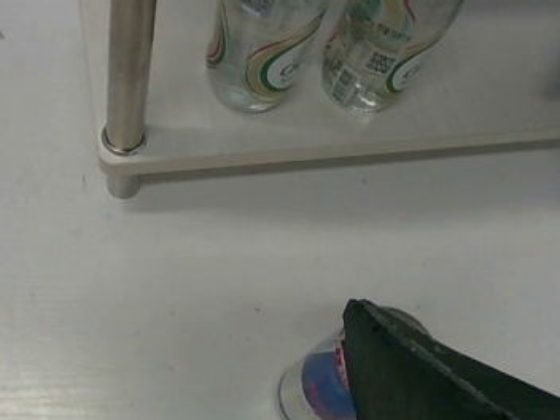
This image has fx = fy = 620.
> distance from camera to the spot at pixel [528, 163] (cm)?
About 57.5 cm.
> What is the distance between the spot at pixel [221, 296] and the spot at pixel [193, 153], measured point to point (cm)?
About 10.7 cm.
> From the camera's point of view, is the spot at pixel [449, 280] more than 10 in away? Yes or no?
Yes.
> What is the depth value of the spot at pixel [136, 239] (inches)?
About 17.8 in.
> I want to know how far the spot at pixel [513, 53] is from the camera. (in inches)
About 21.1 in.
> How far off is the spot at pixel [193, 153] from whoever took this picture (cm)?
About 42.1 cm.
